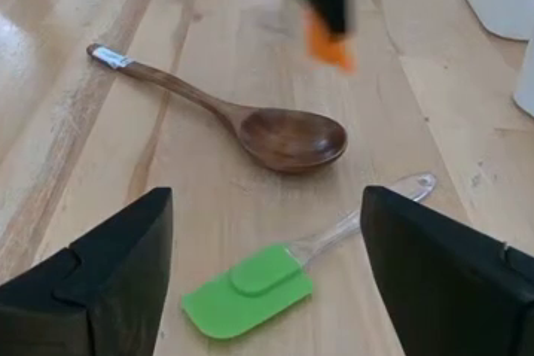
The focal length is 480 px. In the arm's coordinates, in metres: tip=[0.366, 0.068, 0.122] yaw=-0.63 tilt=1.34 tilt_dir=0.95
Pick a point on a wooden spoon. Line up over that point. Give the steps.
Wooden spoon: at (247, 121)
Spot straight below the gripper: below the image
Gap right in the image ≈ 0.005 m
Gap up in the image ≈ 0.180 m
Image right, in the arm's axes = (cos(yaw), sin(yaw)) = (cos(-0.63), sin(-0.63)) = (0.808, -0.589)
Image up, in the arm's axes = (-sin(yaw), cos(yaw)) = (0.589, 0.808)
Move = gap right · image right + gap up · image up = 0.005 · (0.808, -0.589) + 0.180 · (0.589, 0.808) = (0.110, 0.142) m
Goal = tip + move = (0.366, 0.068) + (0.110, 0.142) = (0.476, 0.210) m
Length of the move = √(0.110² + 0.142²) = 0.180 m
Lined up already (within 0.02 m)? 0.180 ≥ 0.02, so no
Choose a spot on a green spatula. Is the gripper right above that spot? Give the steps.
Green spatula: at (249, 291)
Spot straight below the gripper: below the image
Gap right in the image ≈ 0.001 m
Gap up in the image ≈ 0.061 m
Image right, in the arm's axes = (cos(yaw), sin(yaw)) = (cos(-0.63), sin(-0.63)) = (0.808, -0.589)
Image up, in the arm's axes = (-sin(yaw), cos(yaw)) = (0.589, 0.808)
Move = gap right · image right + gap up · image up = 0.001 · (0.808, -0.589) + 0.061 · (0.589, 0.808) = (0.037, 0.049) m
Goal = tip + move = (0.366, 0.068) + (0.037, 0.049) = (0.403, 0.117) m
Length of the move = √(0.037² + 0.049²) = 0.061 m
Lined up (within 0.02 m)? 0.061 ≥ 0.02, so no
